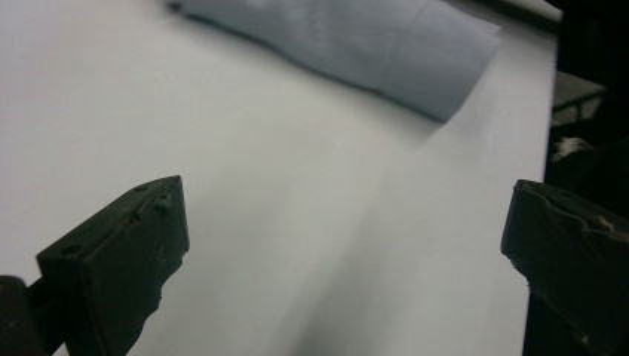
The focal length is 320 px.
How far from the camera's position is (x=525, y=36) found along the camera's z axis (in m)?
0.332

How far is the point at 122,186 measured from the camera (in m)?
0.184

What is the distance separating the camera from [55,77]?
0.731ft

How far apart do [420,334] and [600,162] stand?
0.263 meters

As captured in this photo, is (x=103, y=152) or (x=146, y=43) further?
(x=146, y=43)

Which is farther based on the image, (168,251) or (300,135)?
(300,135)

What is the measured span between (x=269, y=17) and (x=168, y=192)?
21.1 cm

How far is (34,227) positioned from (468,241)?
9.38 inches

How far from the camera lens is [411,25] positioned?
0.225 metres

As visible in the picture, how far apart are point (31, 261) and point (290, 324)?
130mm

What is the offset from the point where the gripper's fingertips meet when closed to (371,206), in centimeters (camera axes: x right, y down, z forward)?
(2.5, 1.0, 8.3)

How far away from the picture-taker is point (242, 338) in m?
0.149

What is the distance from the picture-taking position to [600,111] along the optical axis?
0.358 meters

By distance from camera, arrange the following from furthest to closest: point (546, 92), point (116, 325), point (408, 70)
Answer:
1. point (546, 92)
2. point (408, 70)
3. point (116, 325)

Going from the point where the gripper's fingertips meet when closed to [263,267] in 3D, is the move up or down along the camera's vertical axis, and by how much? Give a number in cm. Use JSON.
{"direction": "down", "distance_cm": 3.9}

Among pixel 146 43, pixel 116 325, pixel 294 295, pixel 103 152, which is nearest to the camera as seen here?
pixel 116 325

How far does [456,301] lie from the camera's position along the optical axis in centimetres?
17.0

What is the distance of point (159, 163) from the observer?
19.5 centimetres

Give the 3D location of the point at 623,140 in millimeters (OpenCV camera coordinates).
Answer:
(304, -38, 315)

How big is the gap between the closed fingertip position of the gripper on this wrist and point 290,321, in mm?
78

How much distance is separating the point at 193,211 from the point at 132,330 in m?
0.118

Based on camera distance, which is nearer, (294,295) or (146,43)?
(294,295)

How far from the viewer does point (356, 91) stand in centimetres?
25.3

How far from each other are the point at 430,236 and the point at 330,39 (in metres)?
0.158

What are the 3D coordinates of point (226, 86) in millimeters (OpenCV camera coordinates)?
(-65, -68, 238)

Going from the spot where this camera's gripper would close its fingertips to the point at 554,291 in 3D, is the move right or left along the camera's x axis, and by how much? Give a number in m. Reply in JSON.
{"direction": "right", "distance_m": 0.045}

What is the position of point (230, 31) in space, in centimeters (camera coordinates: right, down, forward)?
(-7.2, -12.5, 27.4)
